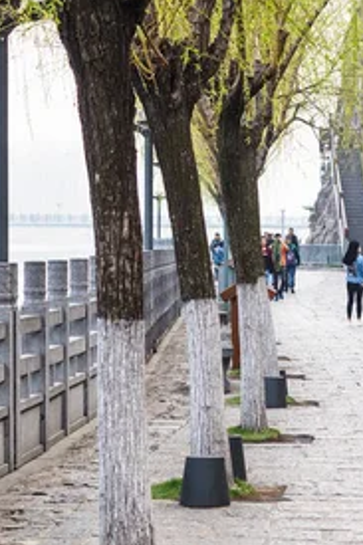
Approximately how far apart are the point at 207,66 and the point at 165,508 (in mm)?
2940

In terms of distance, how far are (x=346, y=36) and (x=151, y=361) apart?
13.0m

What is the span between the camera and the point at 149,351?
102 feet

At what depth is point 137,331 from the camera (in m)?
9.60

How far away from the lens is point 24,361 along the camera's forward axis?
15724 mm

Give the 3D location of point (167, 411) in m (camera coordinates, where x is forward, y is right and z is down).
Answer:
(20.86, -0.15, 1.47)

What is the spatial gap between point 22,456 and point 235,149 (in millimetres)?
3829

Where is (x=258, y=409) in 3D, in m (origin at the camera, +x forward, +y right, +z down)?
(17.09, 0.67, 1.19)

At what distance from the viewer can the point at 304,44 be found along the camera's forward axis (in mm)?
18296

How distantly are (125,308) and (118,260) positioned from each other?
23 centimetres

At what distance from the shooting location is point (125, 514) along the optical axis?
939 cm

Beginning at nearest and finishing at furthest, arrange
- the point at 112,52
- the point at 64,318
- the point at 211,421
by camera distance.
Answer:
the point at 112,52 → the point at 211,421 → the point at 64,318

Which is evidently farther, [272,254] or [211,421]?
[272,254]

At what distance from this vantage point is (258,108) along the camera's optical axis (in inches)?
786

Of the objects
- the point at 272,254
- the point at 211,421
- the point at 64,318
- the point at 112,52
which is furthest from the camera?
the point at 272,254

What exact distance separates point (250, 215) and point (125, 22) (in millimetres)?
9271

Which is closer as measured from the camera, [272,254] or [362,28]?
[362,28]

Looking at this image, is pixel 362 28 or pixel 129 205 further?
pixel 362 28

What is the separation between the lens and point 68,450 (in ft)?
55.7

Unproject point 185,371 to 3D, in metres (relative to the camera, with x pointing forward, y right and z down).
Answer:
(27.33, 0.05, 1.37)

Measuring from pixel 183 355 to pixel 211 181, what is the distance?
18.4 m

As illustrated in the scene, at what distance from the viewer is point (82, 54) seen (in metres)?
9.29

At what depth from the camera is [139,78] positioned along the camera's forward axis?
12.1 m
